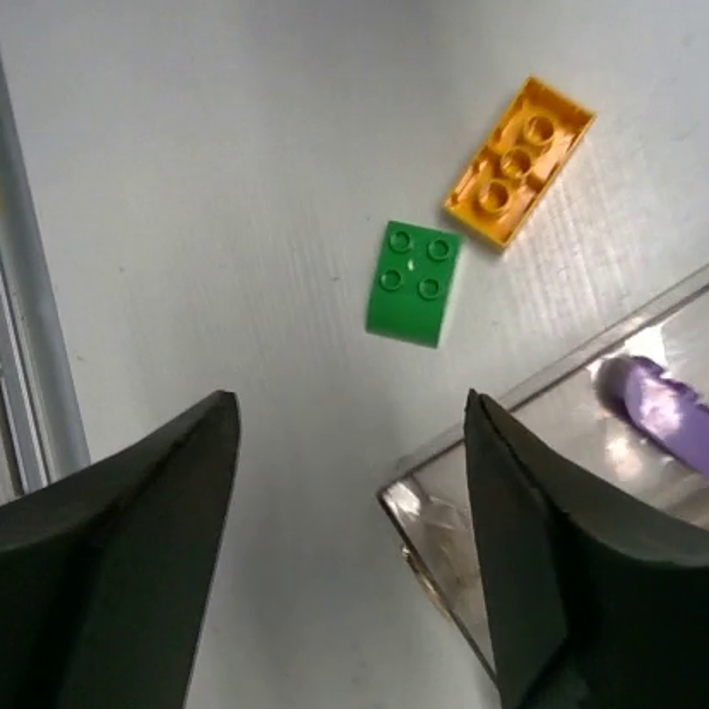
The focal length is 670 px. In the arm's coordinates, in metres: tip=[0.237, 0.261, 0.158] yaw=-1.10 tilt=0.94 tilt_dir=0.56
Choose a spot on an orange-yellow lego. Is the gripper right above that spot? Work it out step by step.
Orange-yellow lego: pixel (543, 125)
Spot straight below the gripper: (404, 387)
Error right in the image ~ 0.057 m
Error up in the image ~ 0.106 m
Image right, in the arm's axes = (cos(yaw), sin(yaw)) = (cos(-1.10), sin(-1.10)) = (0.454, -0.891)
Image up, in the arm's axes = (-sin(yaw), cos(yaw)) = (0.891, 0.454)
Move = error right * image right + error up * image up = 0.057 * (0.454, -0.891) + 0.106 * (0.891, 0.454) = (0.120, -0.003) m
Target = tip + move = (0.237, 0.261) + (0.120, -0.003) = (0.357, 0.258) m
Length of the move = sqrt(0.120**2 + (-0.003)**2) = 0.120 m
Lined up (within 0.02 m)? 0.120 >= 0.02, so no
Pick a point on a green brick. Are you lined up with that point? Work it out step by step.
Green brick: pixel (415, 273)
Spot straight below the gripper: (404, 387)
Error right in the image ~ 0.006 m
Error up in the image ~ 0.046 m
Image right, in the arm's axes = (cos(yaw), sin(yaw)) = (cos(-1.10), sin(-1.10)) = (0.454, -0.891)
Image up, in the arm's axes = (-sin(yaw), cos(yaw)) = (0.891, 0.454)
Move = error right * image right + error up * image up = 0.006 * (0.454, -0.891) + 0.046 * (0.891, 0.454) = (0.044, 0.016) m
Target = tip + move = (0.237, 0.261) + (0.044, 0.016) = (0.281, 0.277) m
Length of the move = sqrt(0.044**2 + 0.016**2) = 0.047 m
Lined up (within 0.02 m)? 0.047 >= 0.02, so no
